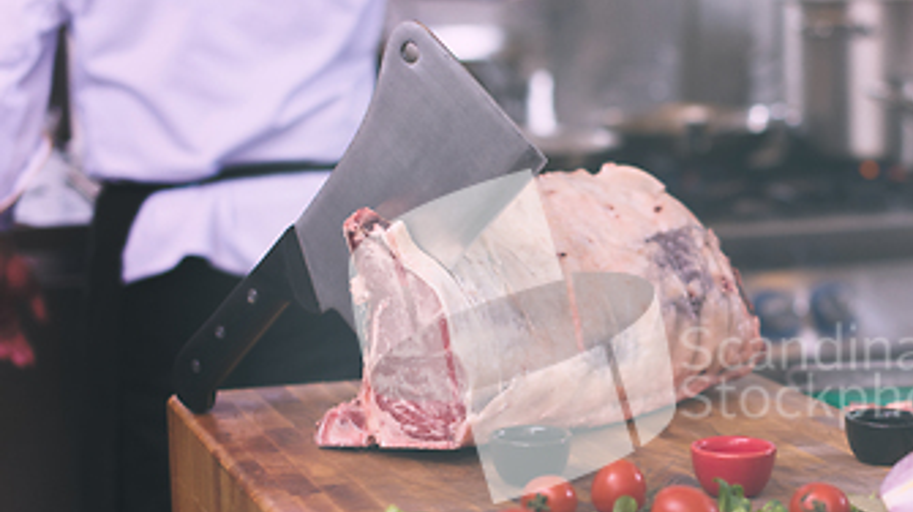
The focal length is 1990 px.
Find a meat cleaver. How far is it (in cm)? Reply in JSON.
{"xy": [382, 178], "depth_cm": 150.1}
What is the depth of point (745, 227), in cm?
254.1
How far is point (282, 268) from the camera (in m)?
1.537
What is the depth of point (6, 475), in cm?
231.4
